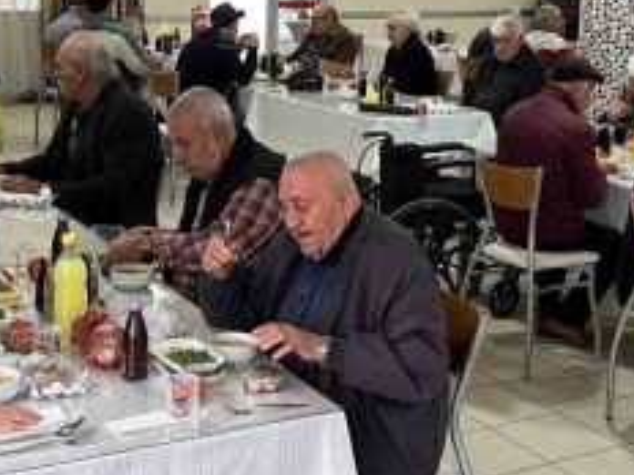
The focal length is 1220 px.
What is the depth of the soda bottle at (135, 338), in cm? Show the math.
Opposite edges: (136, 304), (135, 381)
Physical size ~ 16.3 cm
Size in pixels = sqrt((136 - 135)**2 + (381 - 304)**2) = 77 px
Depth = focal length * physical size / size in pixels = 1220 * 16.3 / 77 = 258.3 cm
